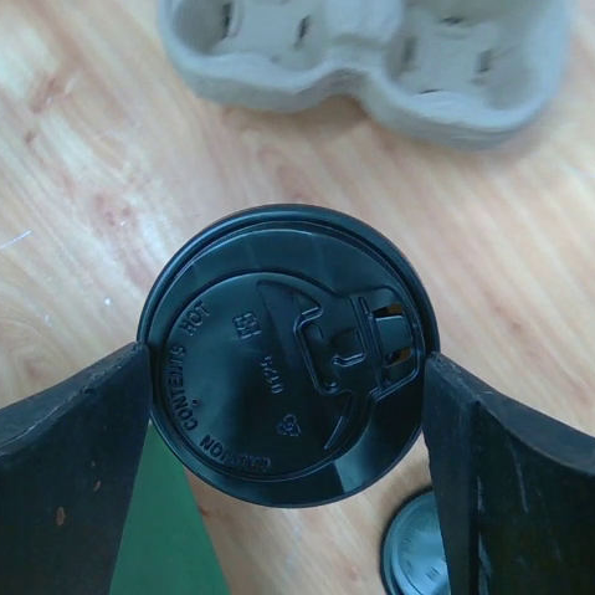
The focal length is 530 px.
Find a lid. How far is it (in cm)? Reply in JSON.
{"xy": [287, 322], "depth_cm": 14.3}
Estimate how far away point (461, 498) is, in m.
0.10
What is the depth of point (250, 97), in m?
0.29
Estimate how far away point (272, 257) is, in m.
0.14
